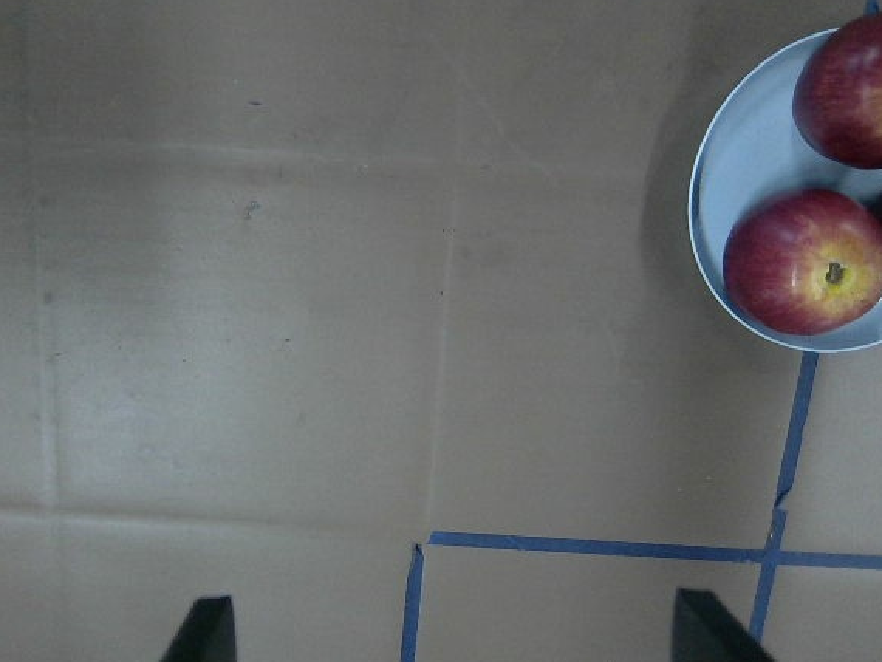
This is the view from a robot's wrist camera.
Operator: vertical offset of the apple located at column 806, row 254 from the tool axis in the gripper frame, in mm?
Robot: 89 mm up
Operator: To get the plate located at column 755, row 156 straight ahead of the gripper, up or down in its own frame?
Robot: up
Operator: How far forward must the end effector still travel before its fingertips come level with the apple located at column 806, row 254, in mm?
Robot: 213 mm
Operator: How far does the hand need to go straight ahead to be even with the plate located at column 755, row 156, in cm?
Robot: 27.2 cm
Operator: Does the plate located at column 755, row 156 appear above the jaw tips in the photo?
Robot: yes
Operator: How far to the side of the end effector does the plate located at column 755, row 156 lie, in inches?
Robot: 7.8 in to the right
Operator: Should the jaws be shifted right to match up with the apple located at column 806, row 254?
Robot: yes
